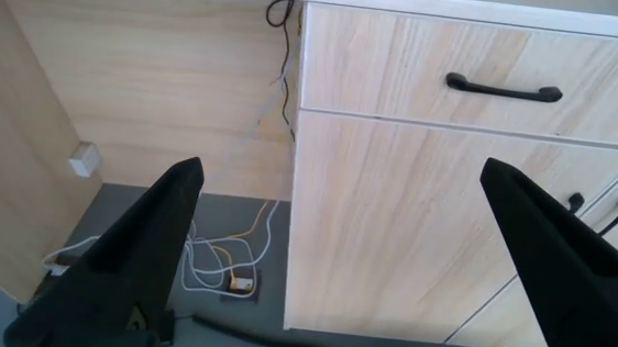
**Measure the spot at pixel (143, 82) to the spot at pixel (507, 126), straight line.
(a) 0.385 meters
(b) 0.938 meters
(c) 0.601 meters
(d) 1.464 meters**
b

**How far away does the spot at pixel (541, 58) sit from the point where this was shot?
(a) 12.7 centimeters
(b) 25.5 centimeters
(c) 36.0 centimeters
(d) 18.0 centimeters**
c

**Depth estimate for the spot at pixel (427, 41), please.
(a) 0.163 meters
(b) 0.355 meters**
b

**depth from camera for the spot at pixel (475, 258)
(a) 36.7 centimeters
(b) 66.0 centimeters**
b

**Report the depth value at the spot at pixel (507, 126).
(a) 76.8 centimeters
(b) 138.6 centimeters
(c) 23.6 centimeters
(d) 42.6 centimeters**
d

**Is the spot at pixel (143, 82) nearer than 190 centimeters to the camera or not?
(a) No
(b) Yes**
b

